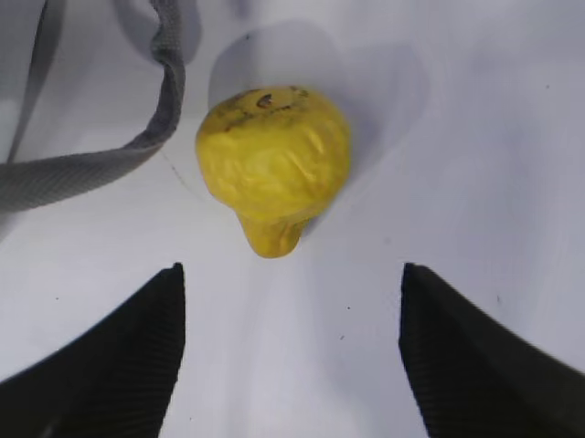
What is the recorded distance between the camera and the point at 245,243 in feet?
0.904

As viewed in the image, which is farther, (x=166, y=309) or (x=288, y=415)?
(x=288, y=415)

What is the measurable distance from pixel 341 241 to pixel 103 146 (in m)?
0.157

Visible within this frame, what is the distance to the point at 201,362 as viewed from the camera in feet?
0.951

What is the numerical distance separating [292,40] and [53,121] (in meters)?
0.155

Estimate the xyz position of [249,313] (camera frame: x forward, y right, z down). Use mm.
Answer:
(281, -28, 70)

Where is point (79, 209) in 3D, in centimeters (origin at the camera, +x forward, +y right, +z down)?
(28.6, -13.6, 0.4)

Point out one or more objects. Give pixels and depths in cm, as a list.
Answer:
- pear (274, 163): 18.8 cm

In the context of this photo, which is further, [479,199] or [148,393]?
[479,199]

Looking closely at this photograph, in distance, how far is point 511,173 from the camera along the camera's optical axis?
0.811 feet

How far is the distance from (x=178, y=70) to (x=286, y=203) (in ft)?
0.378

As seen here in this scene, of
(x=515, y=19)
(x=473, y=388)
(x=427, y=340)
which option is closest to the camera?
(x=473, y=388)

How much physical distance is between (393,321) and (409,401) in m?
0.051

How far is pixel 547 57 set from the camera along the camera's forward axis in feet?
0.779

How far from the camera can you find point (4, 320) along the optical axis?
1.003 feet

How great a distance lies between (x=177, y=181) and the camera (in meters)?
0.275

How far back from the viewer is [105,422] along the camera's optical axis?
0.237ft

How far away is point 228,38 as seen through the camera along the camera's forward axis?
10.27 inches
